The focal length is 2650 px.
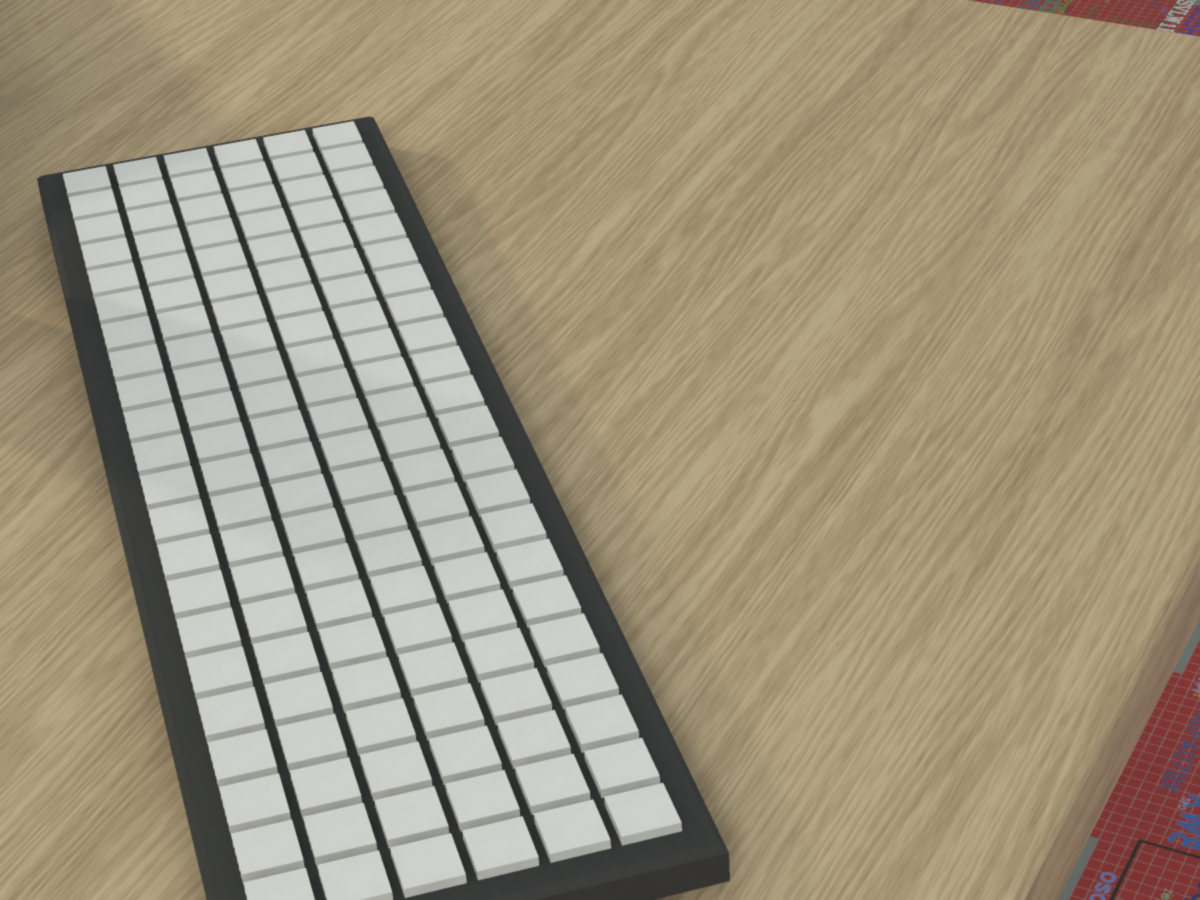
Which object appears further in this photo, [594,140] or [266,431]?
[594,140]

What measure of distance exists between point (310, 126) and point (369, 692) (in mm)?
376

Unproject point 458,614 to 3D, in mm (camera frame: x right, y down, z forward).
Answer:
(-40, 47, 754)

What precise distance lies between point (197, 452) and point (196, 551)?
0.173 ft

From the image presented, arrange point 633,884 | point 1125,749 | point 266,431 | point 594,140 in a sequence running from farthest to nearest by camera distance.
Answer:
point 594,140, point 266,431, point 1125,749, point 633,884

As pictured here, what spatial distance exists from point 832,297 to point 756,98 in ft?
0.505

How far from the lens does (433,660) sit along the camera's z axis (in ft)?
2.420

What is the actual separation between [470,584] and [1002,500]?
6.68 inches

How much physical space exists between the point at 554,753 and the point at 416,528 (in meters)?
0.116

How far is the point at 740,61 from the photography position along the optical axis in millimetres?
1071

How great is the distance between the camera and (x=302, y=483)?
0.812 meters

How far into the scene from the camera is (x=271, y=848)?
67.8 cm

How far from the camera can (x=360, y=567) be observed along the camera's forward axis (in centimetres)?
78.0

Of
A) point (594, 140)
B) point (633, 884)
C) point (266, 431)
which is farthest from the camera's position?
point (594, 140)

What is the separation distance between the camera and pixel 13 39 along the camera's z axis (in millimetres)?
1127

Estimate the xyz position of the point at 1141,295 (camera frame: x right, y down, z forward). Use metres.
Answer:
(0.186, -0.053, 0.907)

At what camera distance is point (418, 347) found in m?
0.873

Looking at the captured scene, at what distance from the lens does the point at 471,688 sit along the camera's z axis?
727 mm

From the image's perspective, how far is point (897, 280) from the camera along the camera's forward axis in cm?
92.4

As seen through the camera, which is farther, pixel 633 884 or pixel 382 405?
pixel 382 405

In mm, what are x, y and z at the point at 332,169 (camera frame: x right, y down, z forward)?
(-99, -104, 979)

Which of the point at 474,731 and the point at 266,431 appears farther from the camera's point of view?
the point at 266,431

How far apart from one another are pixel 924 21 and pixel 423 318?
30.9cm
